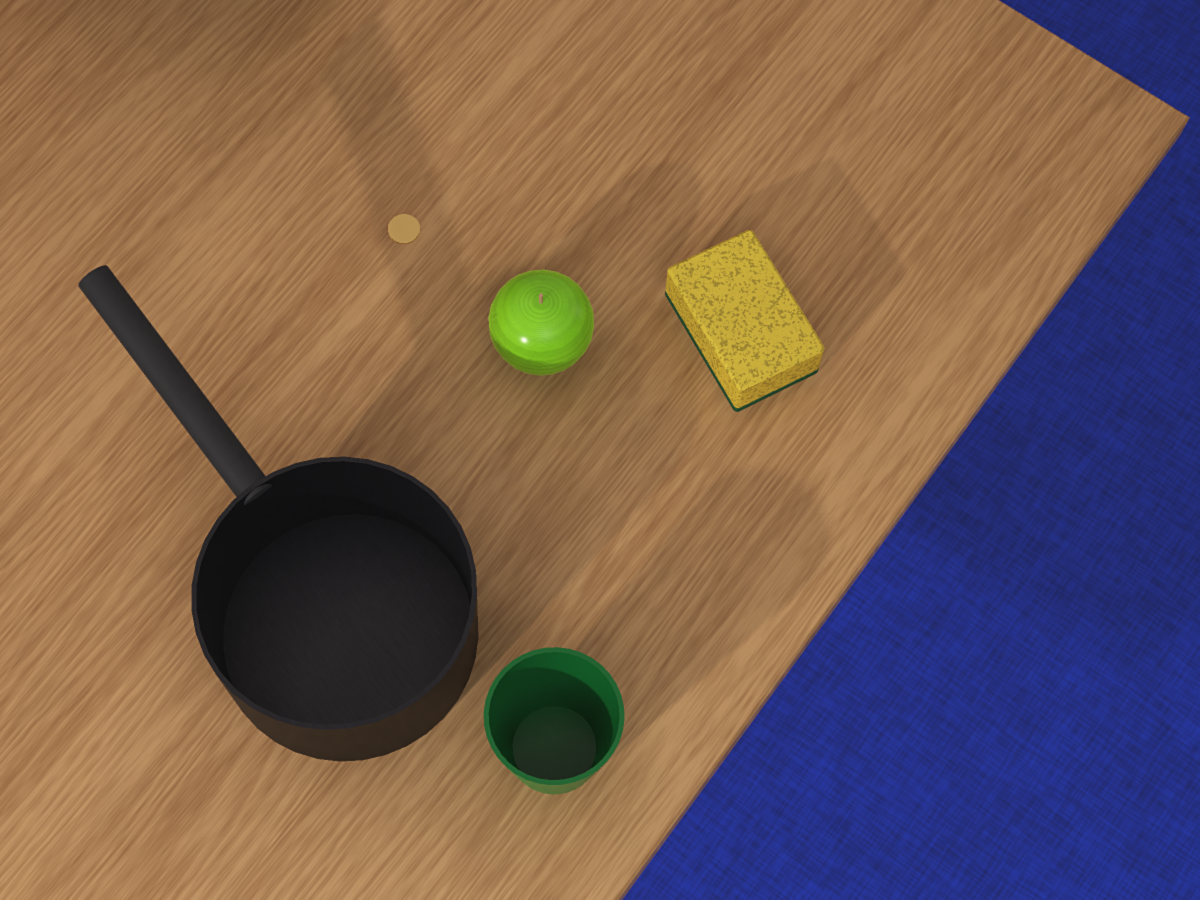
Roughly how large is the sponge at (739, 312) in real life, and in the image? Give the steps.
Real size: about 10.6 cm
Edges: (703, 251), (784, 388)
Apparent size = sqrt((784 - 703)^2 + (388 - 251)^2) = 159 px
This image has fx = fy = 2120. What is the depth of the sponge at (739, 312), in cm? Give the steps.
Distance from the camera = focal length * real size / apparent size = 2120 * 10.6 / 159 = 141.3 cm
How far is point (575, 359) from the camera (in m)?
1.388
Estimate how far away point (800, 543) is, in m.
1.378
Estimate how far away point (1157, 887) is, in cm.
207.0
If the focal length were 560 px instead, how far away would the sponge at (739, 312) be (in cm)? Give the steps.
Distance from the camera = focal length * real size / apparent size = 560 * 10.6 / 159 = 37.3 cm
